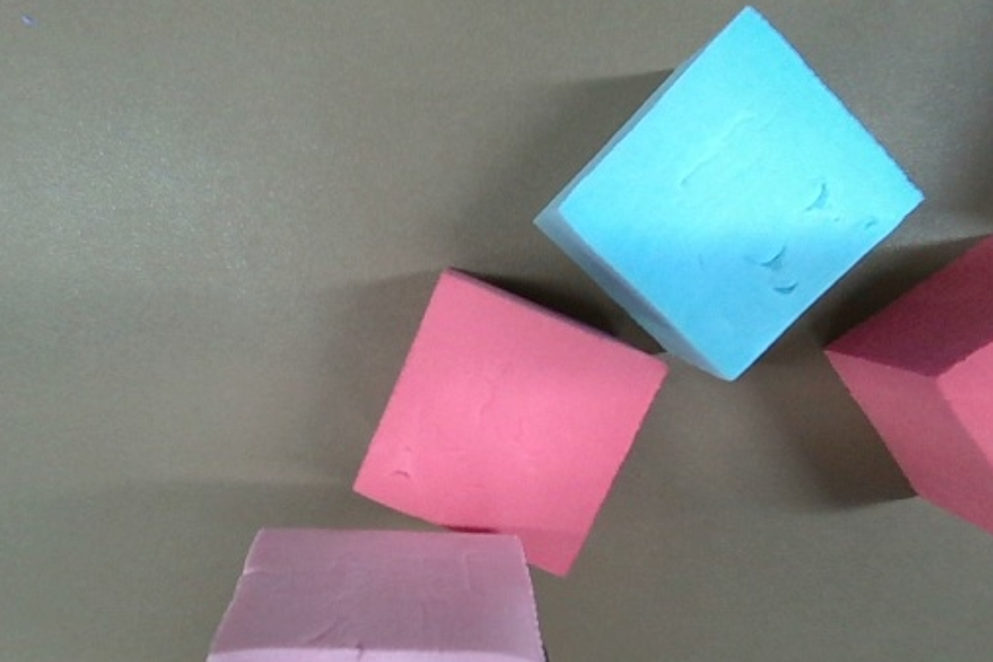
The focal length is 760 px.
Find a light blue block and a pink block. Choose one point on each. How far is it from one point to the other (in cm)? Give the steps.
Light blue block: at (739, 196), depth ~ 17.4 cm
Pink block: at (516, 412), depth ~ 18.7 cm
Offset across the image ~ 7.1 cm
Depth offset = 18.7 - 17.4 = 1.3 cm
Total distance = sqrt(offset across the image**2 + depth offset**2) = sqrt(7.1**2 + 1.3**2) = 7.2 cm
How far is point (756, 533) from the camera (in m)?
0.252
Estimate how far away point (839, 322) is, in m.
0.237
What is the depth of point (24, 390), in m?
0.253
